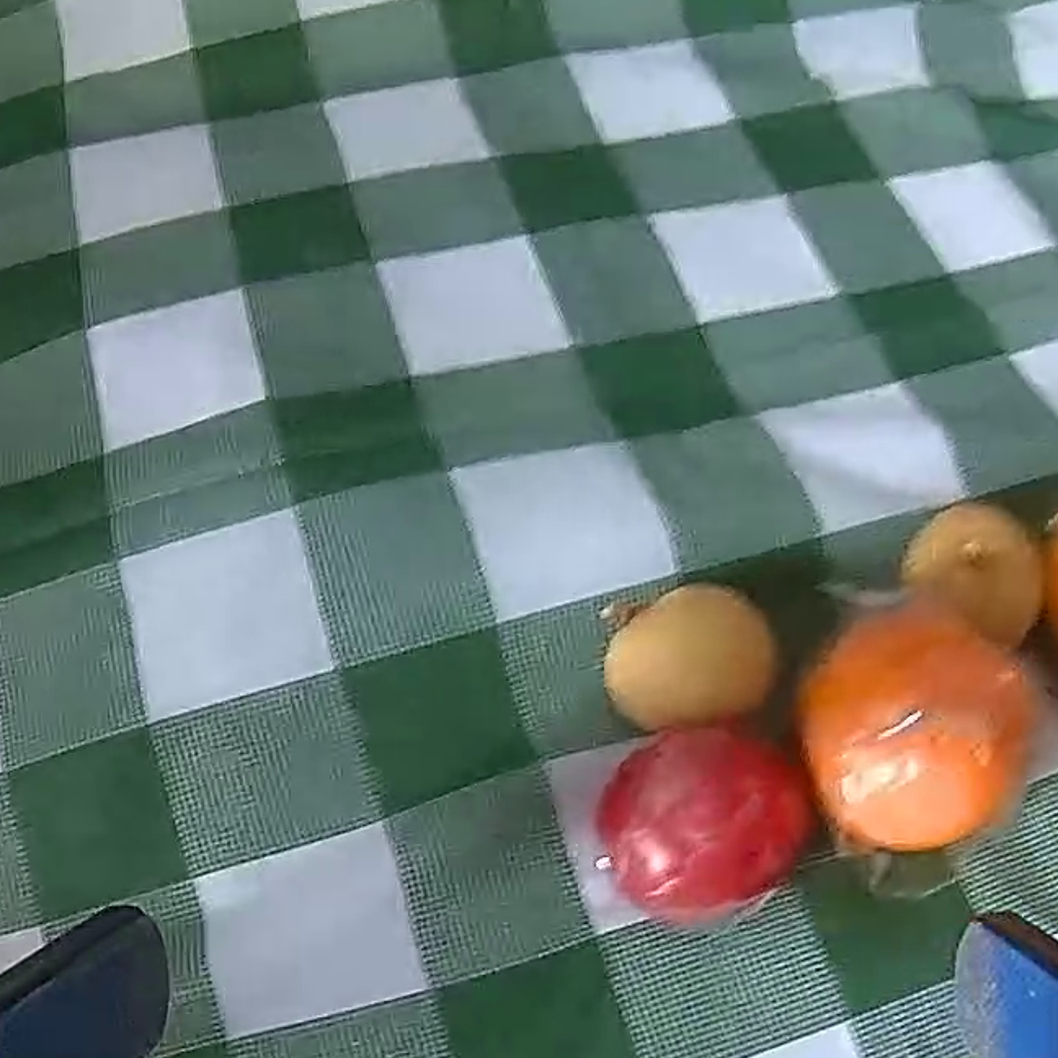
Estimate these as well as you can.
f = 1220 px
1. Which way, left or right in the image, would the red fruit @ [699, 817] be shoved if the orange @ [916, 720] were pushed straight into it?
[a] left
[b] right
[a]
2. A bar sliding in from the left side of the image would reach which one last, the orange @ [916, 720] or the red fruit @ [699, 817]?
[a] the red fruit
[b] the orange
[b]
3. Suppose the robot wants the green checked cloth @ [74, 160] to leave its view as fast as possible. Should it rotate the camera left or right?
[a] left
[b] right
[b]
